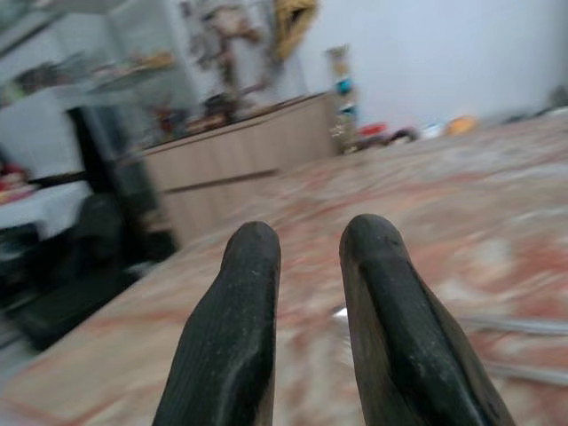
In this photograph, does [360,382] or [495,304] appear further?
[495,304]

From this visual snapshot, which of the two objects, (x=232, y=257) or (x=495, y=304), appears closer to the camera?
(x=232, y=257)

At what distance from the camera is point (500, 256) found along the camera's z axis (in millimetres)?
328

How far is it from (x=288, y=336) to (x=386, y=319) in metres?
0.258

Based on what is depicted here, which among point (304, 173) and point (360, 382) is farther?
point (304, 173)

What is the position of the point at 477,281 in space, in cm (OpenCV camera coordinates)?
(16.2, 5.9, 30.4)

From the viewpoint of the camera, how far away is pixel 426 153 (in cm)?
77.5

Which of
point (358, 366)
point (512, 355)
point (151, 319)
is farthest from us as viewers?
point (151, 319)

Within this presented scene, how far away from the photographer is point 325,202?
2.121ft

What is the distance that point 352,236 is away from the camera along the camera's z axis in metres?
0.093

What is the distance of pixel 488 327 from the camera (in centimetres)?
25.1

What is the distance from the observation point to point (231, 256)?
8.4 cm

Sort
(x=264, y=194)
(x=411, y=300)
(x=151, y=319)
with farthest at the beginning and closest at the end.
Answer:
(x=264, y=194) → (x=151, y=319) → (x=411, y=300)

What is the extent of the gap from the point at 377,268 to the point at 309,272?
1.105ft

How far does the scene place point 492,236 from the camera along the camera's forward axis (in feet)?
1.197

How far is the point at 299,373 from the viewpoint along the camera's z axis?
0.859ft

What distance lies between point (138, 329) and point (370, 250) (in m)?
0.390

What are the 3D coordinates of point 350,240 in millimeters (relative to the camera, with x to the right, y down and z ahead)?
(17, 7, 93)

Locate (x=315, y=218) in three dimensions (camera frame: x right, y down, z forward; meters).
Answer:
(0.047, 0.010, 0.578)

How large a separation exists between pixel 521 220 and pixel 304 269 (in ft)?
0.775

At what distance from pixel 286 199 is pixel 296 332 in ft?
1.509

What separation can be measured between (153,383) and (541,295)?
12.41 inches

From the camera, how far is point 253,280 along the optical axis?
7.1cm
